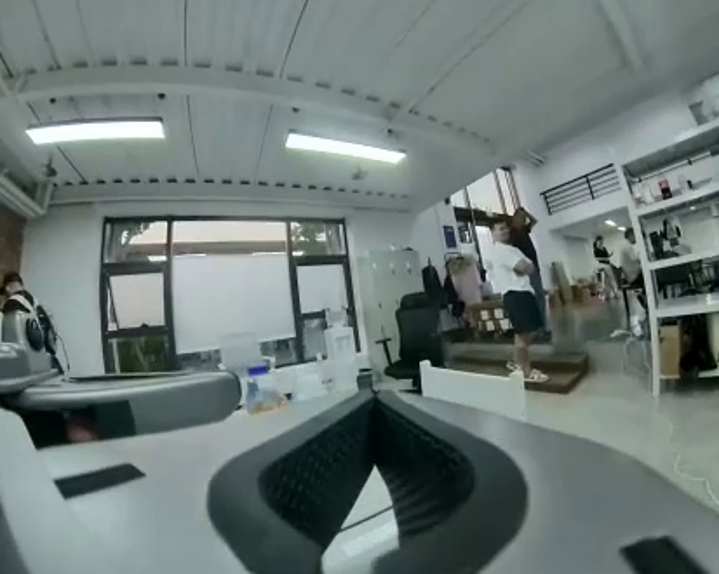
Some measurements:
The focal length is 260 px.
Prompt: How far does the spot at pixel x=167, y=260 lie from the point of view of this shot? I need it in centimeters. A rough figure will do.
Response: Maybe 313 cm.

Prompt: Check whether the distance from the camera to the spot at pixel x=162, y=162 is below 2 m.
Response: No

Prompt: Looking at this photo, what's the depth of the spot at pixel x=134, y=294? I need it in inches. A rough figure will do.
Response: Around 115 in.

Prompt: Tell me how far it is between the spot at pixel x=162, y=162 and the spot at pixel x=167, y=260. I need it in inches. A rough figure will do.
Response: Somewhere around 51 in.

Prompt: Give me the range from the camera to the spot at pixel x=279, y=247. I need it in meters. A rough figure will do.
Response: The camera is 3.87 m from the spot at pixel x=279, y=247.

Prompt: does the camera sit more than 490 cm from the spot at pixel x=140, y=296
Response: No

